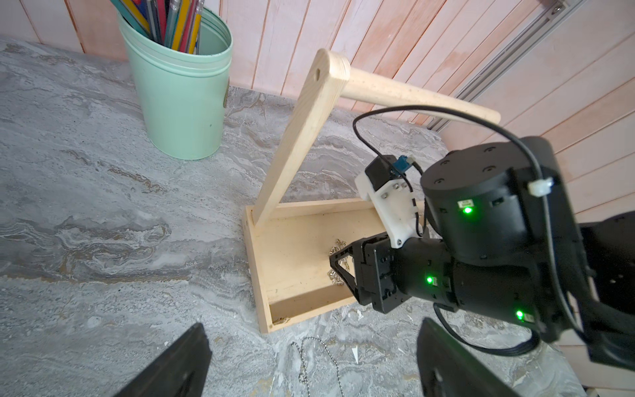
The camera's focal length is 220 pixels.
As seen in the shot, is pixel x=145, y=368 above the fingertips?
no

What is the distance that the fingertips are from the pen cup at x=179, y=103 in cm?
27.5

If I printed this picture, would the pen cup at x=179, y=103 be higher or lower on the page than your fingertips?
higher

